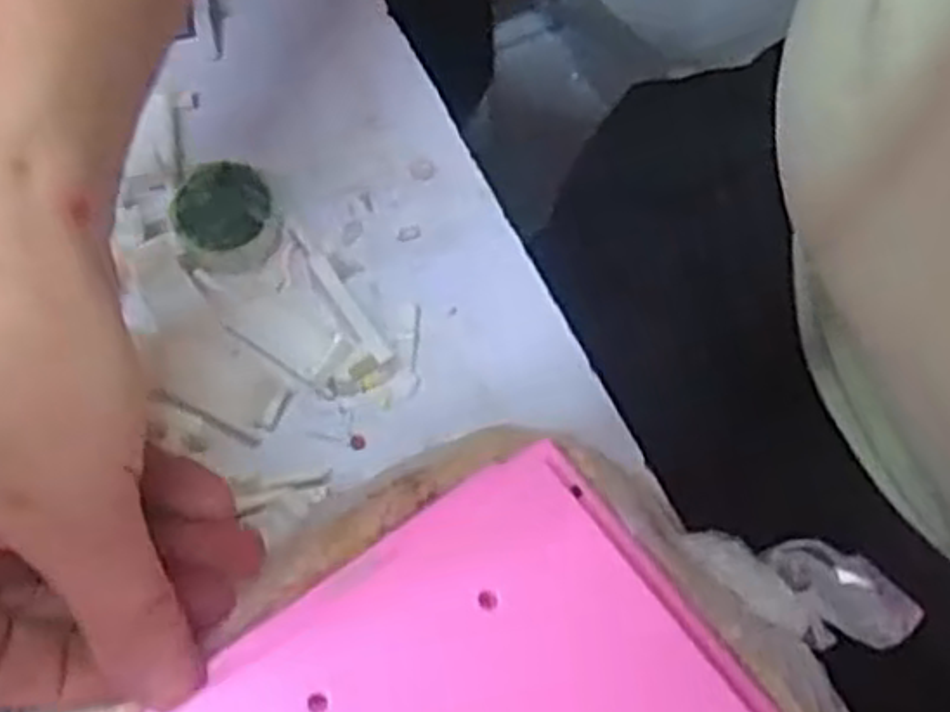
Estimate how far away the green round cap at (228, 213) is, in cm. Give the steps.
Endpoints: (170, 207), (274, 207)
Actual size ≈ 3.3 cm
Size in the image = 274 − 170 = 104 px
Focal length ≈ 1110 px
Depth = focal length × actual size ÷ size in the image = 1110 × 3.3 ÷ 104 = 35.2 cm
